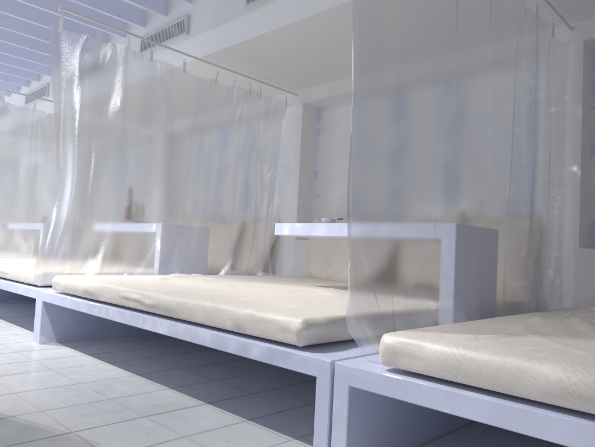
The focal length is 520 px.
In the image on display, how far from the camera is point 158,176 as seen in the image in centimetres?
352

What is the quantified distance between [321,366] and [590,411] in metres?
0.69

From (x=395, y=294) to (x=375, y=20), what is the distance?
854 mm

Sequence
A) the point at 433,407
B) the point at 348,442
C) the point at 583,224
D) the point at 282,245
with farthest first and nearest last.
1. the point at 282,245
2. the point at 583,224
3. the point at 348,442
4. the point at 433,407

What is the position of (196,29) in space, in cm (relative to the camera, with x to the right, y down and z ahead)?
(-76, -146, 389)

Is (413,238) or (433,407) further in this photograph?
(413,238)

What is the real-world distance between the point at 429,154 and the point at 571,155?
1.59 metres

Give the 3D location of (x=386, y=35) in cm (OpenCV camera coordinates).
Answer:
(28, -59, 161)

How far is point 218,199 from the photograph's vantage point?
12.7 ft

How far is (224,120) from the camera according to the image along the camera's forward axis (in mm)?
3935

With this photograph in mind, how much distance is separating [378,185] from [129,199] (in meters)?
2.22

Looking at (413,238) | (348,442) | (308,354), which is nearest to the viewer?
(348,442)

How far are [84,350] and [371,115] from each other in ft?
7.01

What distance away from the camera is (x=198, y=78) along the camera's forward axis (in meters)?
3.81

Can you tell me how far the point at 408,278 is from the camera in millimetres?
1750

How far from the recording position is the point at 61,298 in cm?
275

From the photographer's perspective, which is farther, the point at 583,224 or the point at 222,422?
the point at 583,224

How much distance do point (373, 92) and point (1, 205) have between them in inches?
174

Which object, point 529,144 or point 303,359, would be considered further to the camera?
point 529,144

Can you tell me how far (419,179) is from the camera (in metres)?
1.73

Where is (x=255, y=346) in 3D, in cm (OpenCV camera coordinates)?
(-14, 40, 167)

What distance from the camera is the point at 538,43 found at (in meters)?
2.59

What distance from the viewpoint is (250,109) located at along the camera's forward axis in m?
4.13
